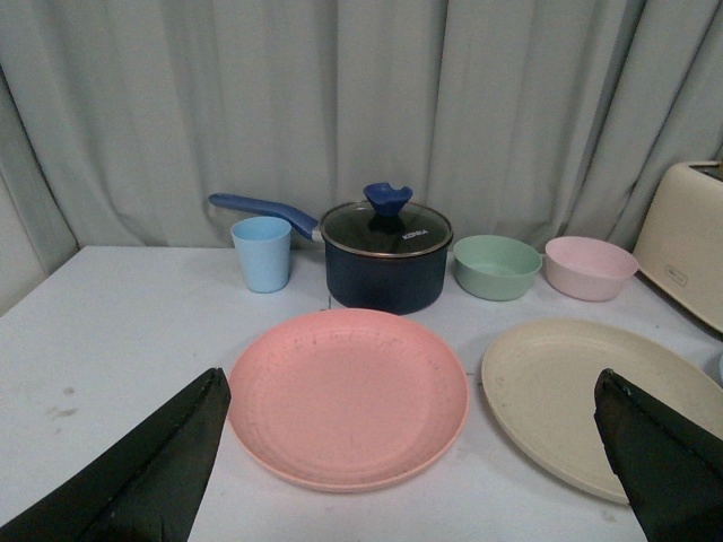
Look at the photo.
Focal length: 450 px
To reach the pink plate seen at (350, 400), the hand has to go left.
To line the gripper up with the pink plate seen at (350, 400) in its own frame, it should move 0.7 in to the left and 10.2 in down.
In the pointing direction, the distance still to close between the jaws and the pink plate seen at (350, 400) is 9.8 in.
